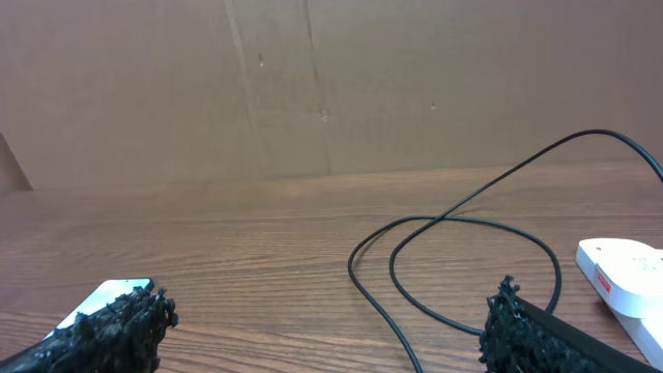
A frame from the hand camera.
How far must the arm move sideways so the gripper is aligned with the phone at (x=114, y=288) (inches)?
Left 10.7 in.
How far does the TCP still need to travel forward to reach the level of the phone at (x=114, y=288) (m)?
0.255 m.
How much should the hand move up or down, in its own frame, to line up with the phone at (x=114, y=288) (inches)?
Down 8.8 in.
